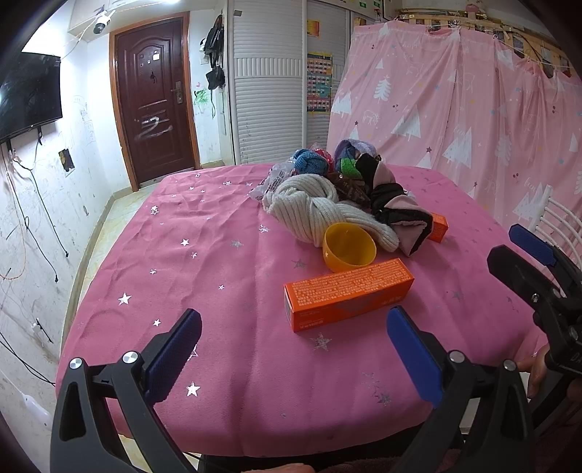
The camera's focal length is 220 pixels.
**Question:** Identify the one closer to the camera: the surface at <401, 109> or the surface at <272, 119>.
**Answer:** The surface at <401, 109>

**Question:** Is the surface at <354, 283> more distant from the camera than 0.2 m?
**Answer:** No

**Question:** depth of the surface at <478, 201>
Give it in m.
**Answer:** 0.813 m

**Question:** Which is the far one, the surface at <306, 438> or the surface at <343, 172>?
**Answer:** The surface at <343, 172>

